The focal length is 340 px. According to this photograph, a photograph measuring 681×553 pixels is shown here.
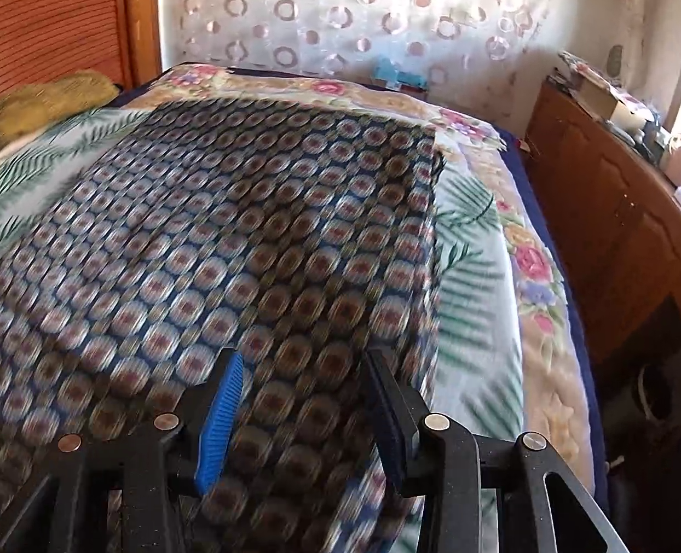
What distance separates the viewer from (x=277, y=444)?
0.11 meters

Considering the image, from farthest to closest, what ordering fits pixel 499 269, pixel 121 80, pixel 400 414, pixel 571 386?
pixel 121 80, pixel 571 386, pixel 499 269, pixel 400 414

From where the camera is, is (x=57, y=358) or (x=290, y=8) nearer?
(x=57, y=358)

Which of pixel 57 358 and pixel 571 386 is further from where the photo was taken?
pixel 571 386

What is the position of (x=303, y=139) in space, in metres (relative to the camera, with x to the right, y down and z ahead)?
(-0.023, -0.090, 0.215)

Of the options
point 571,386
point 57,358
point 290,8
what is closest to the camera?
point 57,358

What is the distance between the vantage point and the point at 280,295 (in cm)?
14.9

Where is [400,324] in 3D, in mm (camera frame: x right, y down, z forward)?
(24, 19, 137)

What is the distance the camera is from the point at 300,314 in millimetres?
143

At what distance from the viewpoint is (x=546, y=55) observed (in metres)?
1.41

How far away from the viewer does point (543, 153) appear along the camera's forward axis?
156.4cm

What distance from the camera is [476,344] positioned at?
0.645 ft

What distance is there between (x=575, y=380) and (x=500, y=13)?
1.84 meters

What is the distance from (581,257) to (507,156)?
1.727 ft

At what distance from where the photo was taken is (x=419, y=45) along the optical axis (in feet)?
5.21

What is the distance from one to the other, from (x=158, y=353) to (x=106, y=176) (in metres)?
0.15

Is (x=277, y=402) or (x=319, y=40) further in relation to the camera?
(x=319, y=40)

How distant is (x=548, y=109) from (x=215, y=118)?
6.487 ft

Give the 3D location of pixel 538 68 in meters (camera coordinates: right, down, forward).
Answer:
(1.177, -1.178, 1.485)

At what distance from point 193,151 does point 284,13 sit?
6.387 ft

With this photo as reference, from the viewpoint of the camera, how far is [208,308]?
0.469 ft

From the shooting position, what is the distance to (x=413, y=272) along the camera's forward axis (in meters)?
0.15

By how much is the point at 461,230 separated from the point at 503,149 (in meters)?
1.16
